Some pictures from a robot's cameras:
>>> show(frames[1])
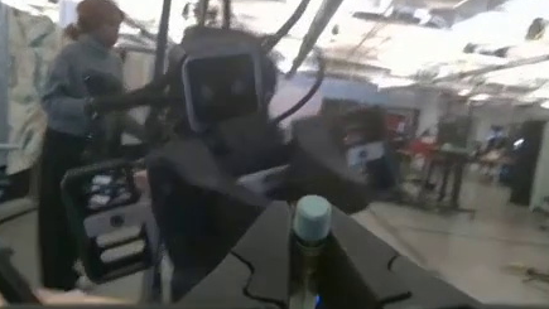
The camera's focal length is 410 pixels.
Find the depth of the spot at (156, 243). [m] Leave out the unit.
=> 0.22
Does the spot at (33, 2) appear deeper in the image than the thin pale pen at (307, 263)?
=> Yes
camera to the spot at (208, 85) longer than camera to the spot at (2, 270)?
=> No
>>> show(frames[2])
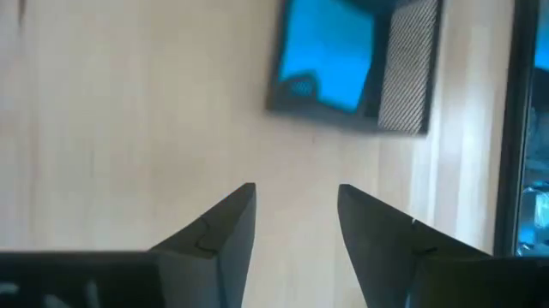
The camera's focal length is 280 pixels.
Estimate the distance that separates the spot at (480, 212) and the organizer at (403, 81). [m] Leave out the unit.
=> 0.26
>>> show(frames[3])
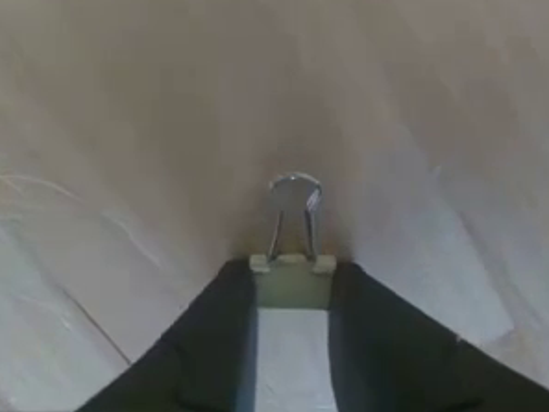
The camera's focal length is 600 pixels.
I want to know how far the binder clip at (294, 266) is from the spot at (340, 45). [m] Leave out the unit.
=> 0.04
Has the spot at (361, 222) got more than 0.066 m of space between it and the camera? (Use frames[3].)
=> Yes
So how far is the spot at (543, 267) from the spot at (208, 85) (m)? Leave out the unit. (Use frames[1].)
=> 4.36
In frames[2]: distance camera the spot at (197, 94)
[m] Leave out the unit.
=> 0.17
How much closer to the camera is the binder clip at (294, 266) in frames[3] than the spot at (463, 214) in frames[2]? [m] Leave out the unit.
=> 0.23
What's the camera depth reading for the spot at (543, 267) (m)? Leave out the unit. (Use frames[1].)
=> 3.69
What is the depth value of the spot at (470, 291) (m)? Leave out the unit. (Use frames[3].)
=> 0.10
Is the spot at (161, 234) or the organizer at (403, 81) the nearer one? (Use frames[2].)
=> spot at (161, 234)
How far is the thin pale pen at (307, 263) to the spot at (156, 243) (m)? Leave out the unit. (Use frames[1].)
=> 0.15
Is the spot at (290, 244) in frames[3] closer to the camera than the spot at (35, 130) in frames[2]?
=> Yes
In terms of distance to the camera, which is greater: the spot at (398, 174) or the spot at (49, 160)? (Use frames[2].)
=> spot at (398, 174)
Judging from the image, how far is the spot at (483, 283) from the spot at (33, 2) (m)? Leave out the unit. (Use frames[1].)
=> 4.44
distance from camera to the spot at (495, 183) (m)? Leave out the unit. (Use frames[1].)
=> 4.47
